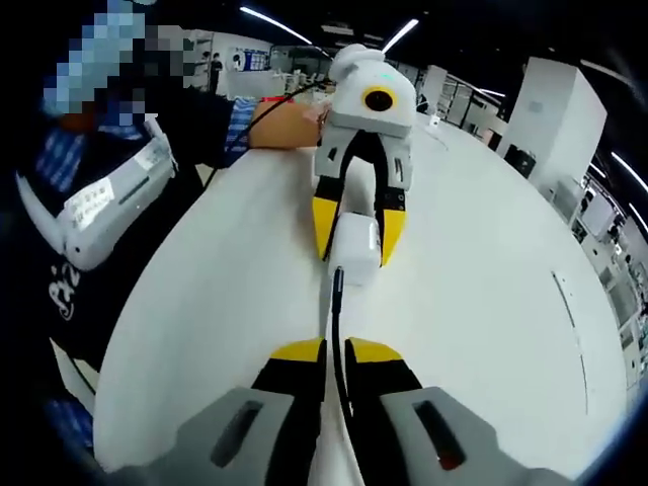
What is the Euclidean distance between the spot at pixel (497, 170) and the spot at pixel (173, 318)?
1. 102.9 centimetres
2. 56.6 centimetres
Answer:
1
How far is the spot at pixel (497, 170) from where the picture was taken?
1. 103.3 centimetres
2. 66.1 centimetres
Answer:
2
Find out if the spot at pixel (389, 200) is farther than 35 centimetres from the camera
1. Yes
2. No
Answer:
2
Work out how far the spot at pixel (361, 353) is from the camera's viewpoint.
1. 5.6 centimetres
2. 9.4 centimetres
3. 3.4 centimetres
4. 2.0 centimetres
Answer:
2
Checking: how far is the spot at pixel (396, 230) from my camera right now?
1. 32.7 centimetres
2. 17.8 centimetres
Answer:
2
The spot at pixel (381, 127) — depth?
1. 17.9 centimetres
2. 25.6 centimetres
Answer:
1
